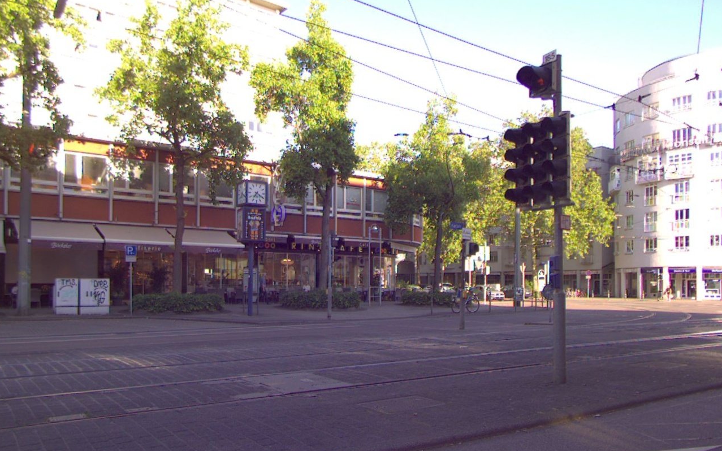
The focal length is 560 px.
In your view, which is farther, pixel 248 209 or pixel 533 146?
pixel 248 209

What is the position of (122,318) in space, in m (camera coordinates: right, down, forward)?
(-8.80, 3.27, 19.67)

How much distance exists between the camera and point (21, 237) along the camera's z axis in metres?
20.5

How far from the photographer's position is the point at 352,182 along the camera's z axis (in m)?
36.1

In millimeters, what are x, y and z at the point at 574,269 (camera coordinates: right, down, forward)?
(29094, 6027, 79042)

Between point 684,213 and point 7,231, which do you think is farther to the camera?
point 684,213

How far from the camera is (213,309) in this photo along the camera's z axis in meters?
23.3

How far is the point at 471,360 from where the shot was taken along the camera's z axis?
942cm

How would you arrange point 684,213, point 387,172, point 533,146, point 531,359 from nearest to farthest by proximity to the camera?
1. point 533,146
2. point 531,359
3. point 387,172
4. point 684,213

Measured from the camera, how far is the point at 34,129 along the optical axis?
61.5 feet

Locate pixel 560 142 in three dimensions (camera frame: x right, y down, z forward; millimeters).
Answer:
(2525, -1011, 7486)

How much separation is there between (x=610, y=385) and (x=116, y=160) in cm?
2546

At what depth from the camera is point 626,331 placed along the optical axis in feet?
50.0

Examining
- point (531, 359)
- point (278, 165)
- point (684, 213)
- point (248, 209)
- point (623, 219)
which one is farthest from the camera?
point (623, 219)

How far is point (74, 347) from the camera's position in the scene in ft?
33.6

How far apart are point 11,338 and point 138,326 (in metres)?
4.63

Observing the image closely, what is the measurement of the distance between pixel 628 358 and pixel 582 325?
7.54 metres

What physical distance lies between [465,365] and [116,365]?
5467 millimetres

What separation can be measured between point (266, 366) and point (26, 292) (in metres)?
20.8

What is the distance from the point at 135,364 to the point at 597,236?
64.8 m

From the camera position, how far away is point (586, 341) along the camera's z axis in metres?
12.5

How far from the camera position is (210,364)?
8.22 metres
